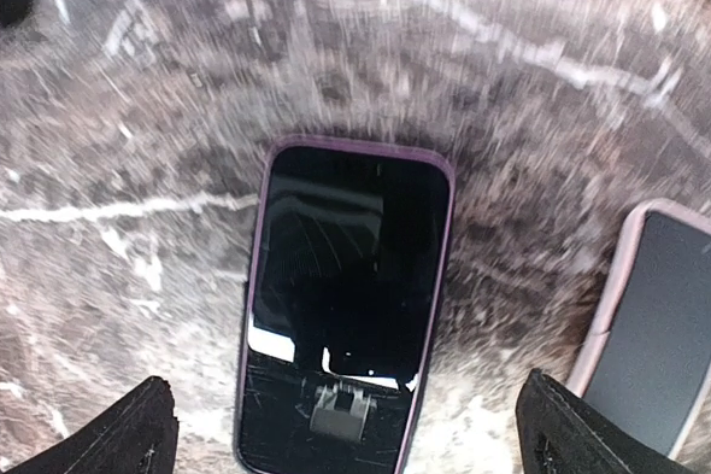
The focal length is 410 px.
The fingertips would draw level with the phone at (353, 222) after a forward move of 7.2 cm.
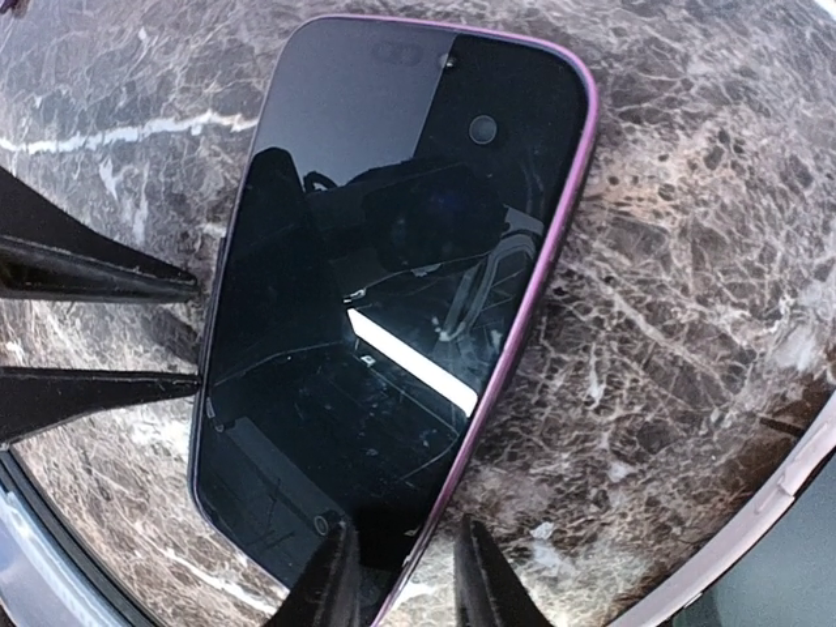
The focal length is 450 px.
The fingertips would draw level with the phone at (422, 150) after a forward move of 2.1 cm.
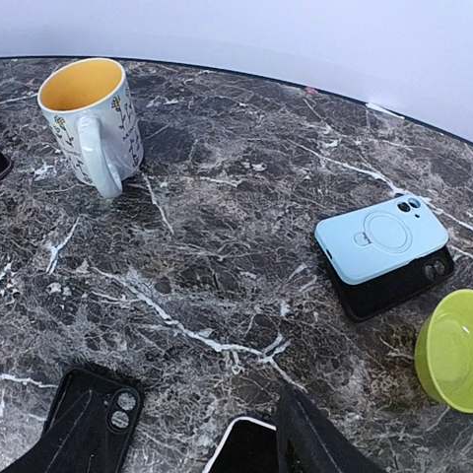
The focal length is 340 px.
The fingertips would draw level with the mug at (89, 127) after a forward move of 22.0 cm.
